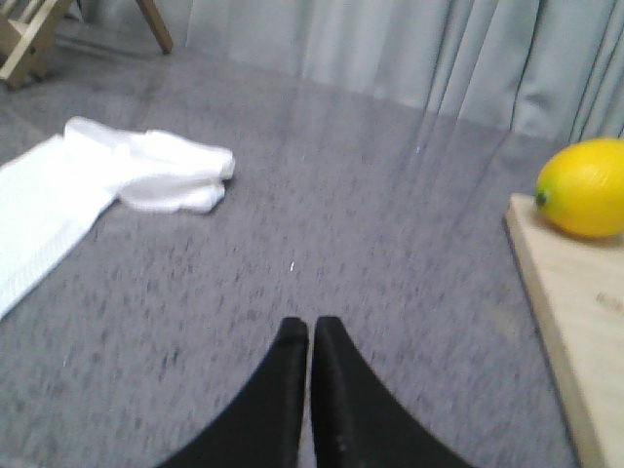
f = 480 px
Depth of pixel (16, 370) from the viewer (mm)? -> 187mm.
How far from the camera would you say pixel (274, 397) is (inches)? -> 3.1in.
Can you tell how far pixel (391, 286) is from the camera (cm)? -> 28.7cm.
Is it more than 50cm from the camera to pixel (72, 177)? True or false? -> False.
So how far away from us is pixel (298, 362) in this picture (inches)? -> 3.5in.
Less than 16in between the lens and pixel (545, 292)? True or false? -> True.
